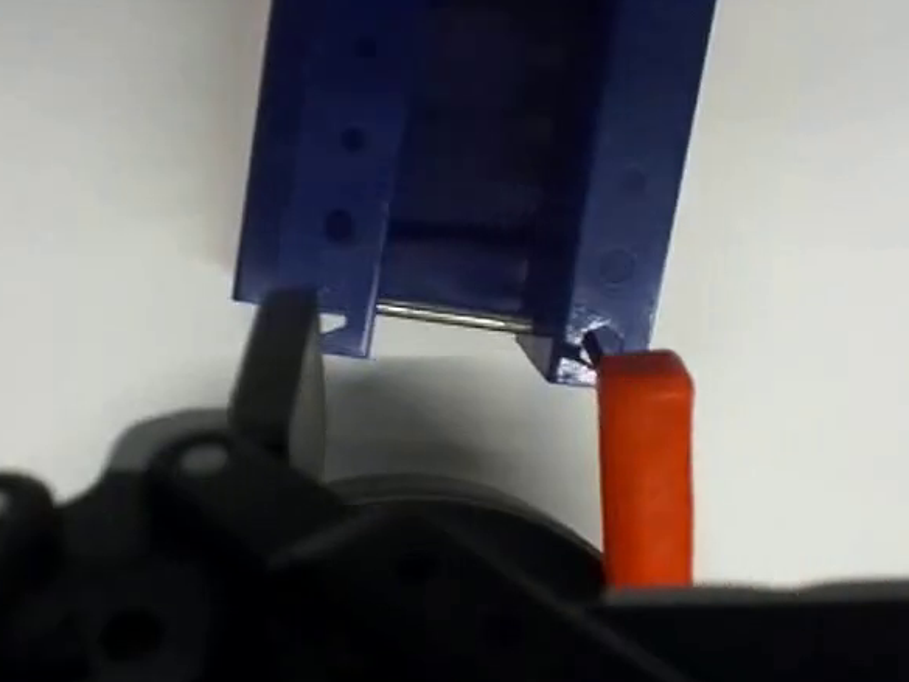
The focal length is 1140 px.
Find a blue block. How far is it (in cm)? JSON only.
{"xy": [508, 44], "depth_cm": 34.5}
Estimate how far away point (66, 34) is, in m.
0.36
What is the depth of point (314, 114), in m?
0.29
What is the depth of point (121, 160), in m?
0.36
